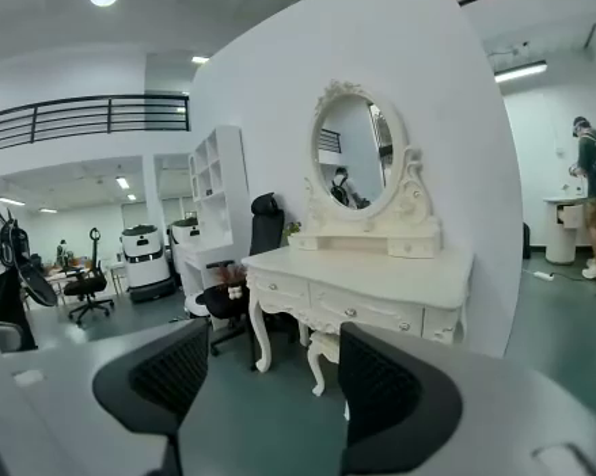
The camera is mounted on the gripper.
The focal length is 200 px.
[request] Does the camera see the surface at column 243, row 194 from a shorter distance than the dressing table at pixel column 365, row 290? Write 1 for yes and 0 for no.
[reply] 0
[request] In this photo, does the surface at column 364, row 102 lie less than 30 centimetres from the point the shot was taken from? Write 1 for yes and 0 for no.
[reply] 0
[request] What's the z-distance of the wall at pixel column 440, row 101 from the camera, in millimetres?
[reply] 619 millimetres
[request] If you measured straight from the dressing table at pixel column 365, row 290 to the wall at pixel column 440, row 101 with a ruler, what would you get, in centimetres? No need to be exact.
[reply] 76 centimetres
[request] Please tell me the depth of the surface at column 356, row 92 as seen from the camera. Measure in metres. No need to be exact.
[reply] 0.81 metres
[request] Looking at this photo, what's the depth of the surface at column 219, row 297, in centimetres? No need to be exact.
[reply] 133 centimetres
